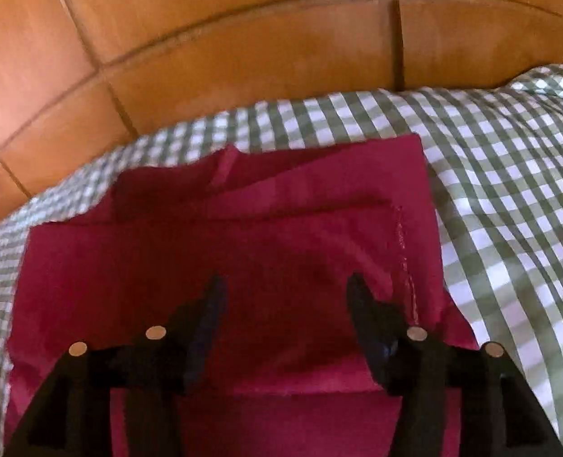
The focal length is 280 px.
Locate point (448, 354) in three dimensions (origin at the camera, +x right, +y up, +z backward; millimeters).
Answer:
(49, -38, -66)

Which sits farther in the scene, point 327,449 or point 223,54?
point 223,54

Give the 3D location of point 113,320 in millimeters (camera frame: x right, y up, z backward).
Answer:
(-121, -68, -166)

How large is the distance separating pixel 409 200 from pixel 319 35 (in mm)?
254

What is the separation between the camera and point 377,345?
76 millimetres

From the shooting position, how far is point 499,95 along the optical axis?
24.8 cm

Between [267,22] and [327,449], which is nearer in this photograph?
[327,449]

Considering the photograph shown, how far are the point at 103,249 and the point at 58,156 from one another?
0.382m

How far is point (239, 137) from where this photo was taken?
1.013 ft

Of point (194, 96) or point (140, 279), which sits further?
point (194, 96)

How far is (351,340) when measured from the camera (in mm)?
132

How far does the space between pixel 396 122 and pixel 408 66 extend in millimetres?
155

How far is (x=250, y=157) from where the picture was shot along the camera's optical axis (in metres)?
0.254

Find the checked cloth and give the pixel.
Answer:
(532,203)

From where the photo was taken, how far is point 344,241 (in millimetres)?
161

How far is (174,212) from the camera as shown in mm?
211

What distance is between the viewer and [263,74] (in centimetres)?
32.8

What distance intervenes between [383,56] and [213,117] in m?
0.249
